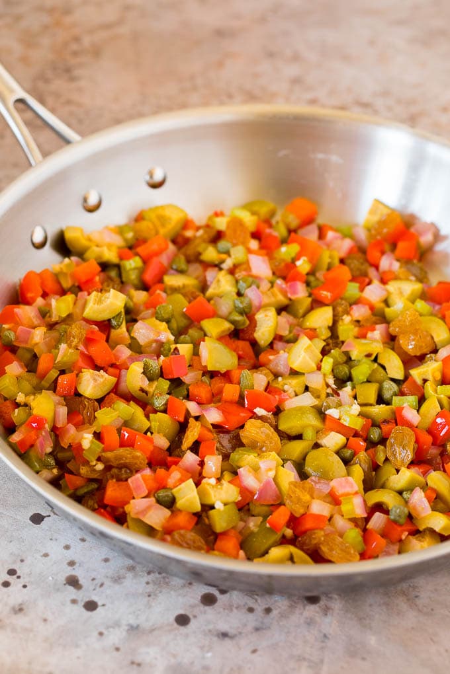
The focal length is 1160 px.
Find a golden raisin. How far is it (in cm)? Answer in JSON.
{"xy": [125, 459], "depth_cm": 41.9}
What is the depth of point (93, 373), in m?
0.445
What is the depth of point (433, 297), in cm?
51.1
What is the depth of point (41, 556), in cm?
41.4
